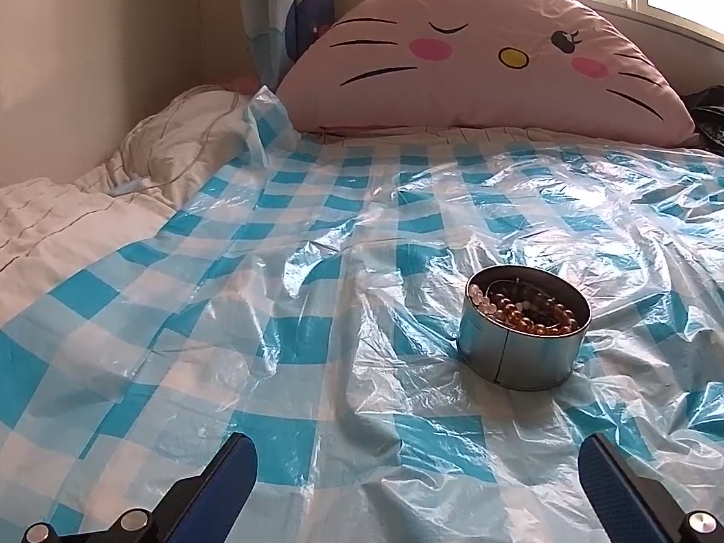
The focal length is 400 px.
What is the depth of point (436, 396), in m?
0.264
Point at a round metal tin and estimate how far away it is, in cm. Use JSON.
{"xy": [521, 357], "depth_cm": 26.5}
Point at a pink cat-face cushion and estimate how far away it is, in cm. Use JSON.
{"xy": [476, 65], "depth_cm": 77.9}
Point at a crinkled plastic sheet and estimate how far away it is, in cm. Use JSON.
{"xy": [352, 265], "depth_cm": 38.7}
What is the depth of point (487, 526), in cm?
17.2
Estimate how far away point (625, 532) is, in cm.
7.6
